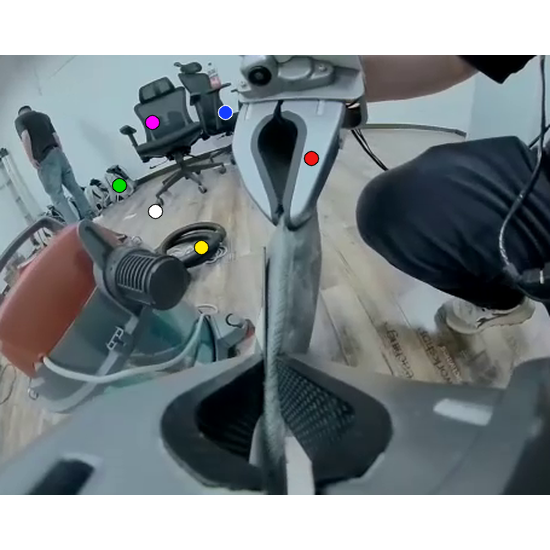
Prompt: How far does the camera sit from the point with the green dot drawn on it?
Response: about 1.760 m

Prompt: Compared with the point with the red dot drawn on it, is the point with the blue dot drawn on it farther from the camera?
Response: yes

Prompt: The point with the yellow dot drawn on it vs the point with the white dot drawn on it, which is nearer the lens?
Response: the point with the yellow dot drawn on it

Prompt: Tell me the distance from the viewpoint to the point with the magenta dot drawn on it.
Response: about 1.194 m

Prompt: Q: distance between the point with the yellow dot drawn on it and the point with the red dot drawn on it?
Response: about 0.605 m

